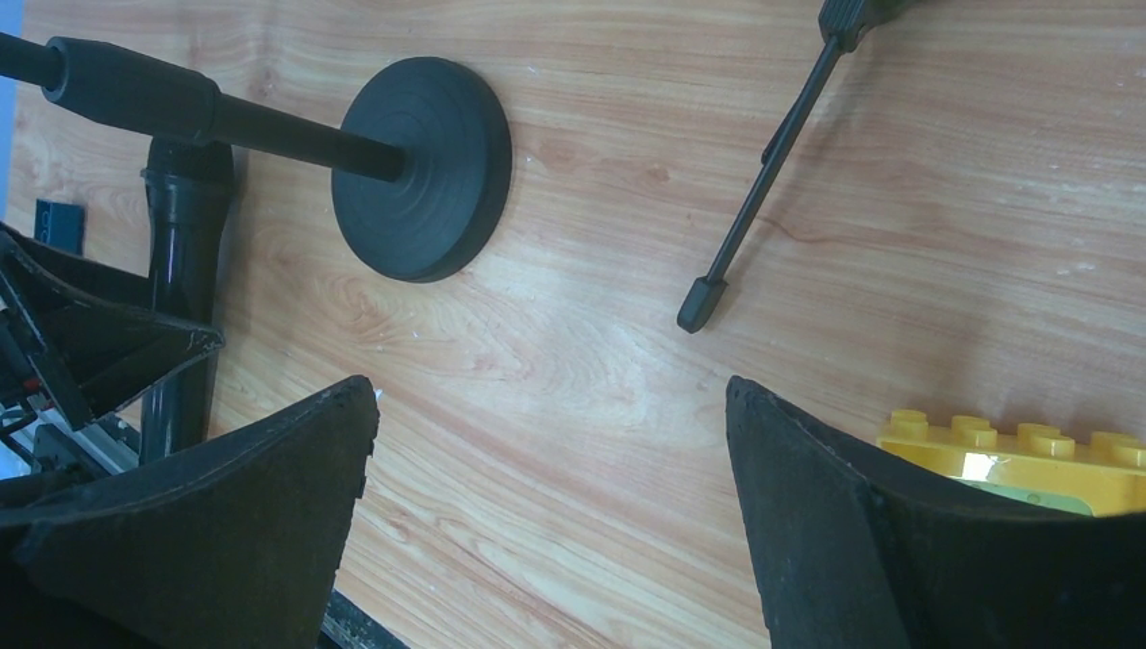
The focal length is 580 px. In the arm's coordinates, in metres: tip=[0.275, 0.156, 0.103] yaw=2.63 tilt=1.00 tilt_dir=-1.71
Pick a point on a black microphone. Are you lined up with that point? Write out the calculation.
Black microphone: at (188, 175)
Where the gripper would land if it went straight down: (670, 371)
Offset right in the image ≈ -0.285 m
Offset up in the image ≈ 0.111 m
Image right, in the arm's axes = (cos(yaw), sin(yaw)) = (cos(2.63), sin(2.63)) = (-0.872, 0.490)
Image up, in the arm's axes = (-sin(yaw), cos(yaw)) = (-0.490, -0.872)
Move = offset right × image right + offset up × image up = -0.285 × (-0.872, 0.490) + 0.111 × (-0.490, -0.872) = (0.194, -0.236) m
Target = tip + move = (0.275, 0.156) + (0.194, -0.236) = (0.469, -0.080) m
Distance to move = √(0.194² + (-0.236)²) = 0.306 m
Lined up (within 0.02 m)? 0.306 ≥ 0.02, so no
